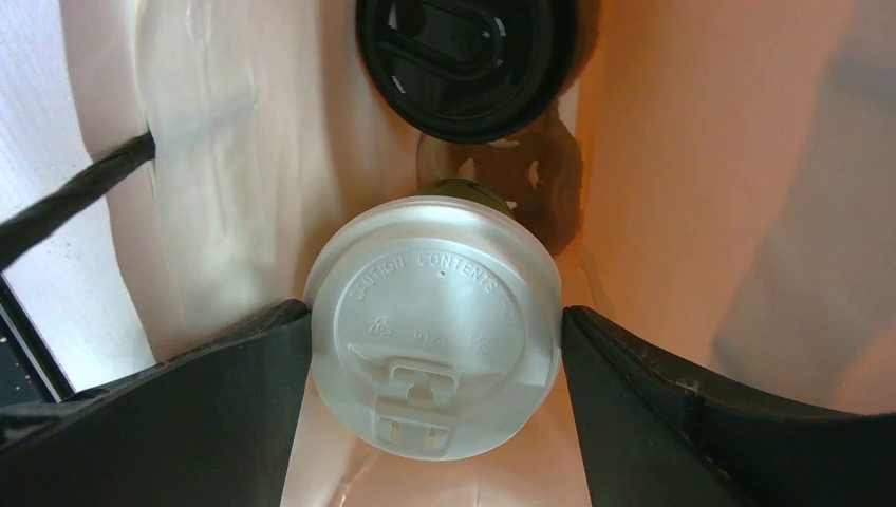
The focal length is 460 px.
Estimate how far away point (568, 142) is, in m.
0.20
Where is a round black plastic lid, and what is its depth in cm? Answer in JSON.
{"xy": [499, 66], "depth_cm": 16.4}
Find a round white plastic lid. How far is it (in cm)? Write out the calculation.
Pixel: (433, 287)
Opposite edges: (424, 198), (446, 459)
Size in pixels = √((446 − 424)² + (459 − 198)²) = 262 px
Real size ≈ 8.4 cm
Distance = focal length × real size ÷ size in pixels = 460 × 8.4 ÷ 262 = 14.7 cm
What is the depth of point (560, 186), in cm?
21.0
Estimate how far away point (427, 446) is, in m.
0.15
